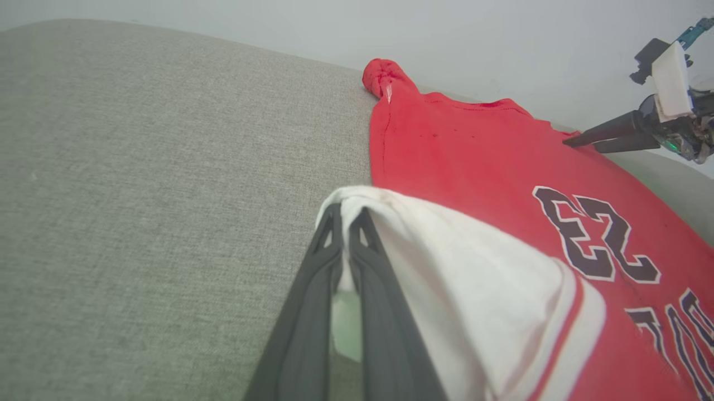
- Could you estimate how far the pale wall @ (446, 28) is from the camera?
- 46.5 cm
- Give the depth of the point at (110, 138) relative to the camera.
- 16.7 cm
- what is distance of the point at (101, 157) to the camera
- 15.6 cm
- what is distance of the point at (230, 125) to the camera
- 20.0 cm
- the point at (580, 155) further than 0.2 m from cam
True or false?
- true
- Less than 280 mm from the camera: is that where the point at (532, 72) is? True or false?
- false
